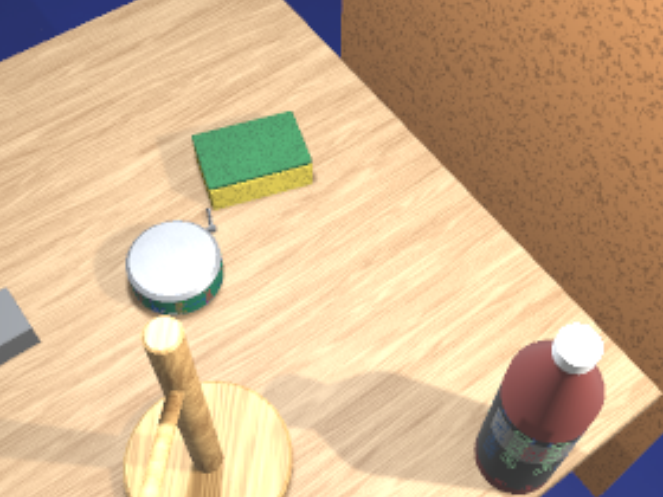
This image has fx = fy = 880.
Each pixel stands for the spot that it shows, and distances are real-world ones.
Straight-line distance, point 541,98 to point 214,405: 50.5 centimeters.
Straight-line distance, the sponge seen at 252,159 to point 242,476: 30.1 centimeters.
Straight-line distance, point 498,341 to the can seen at 174,268: 30.0 centimeters.
Straight-line distance, point 53,476 to point 223,150: 33.1 centimeters.
Looking through the camera, point 498,341 is about 79.6 centimeters away.
Relative to the camera, the can seen at 174,268 sits at a depth of 79.3 centimeters.
Seen from the camera, the sponge seen at 252,159 lies at a depth of 84.9 centimeters.
Along the camera's viewing axis, point 460,415 is 76.0 centimeters out.
